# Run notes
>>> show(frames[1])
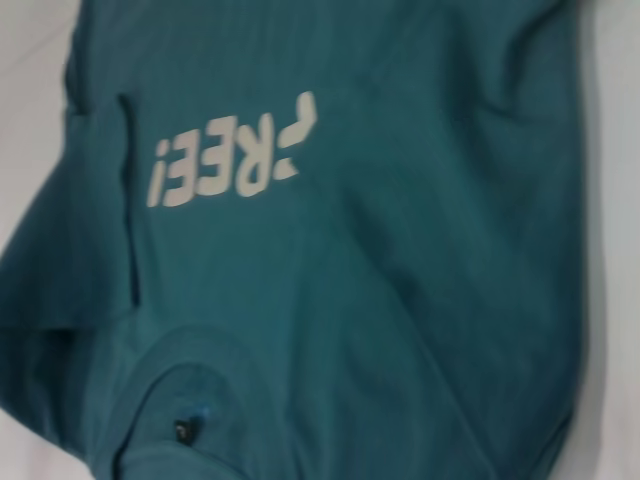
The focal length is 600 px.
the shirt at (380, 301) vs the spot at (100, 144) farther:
spot at (100, 144)
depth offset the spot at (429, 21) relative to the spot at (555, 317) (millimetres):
65
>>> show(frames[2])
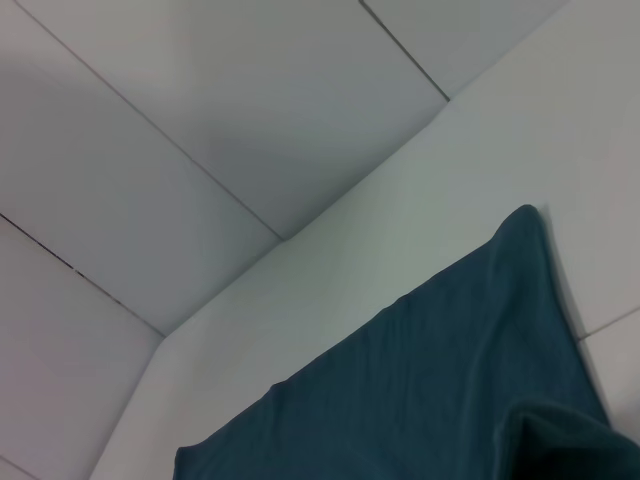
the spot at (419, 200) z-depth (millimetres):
739
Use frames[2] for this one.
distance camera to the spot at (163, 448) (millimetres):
848
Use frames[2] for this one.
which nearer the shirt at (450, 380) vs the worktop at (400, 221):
shirt
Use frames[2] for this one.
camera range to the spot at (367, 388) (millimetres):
545
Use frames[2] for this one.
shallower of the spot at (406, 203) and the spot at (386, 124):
spot at (406, 203)
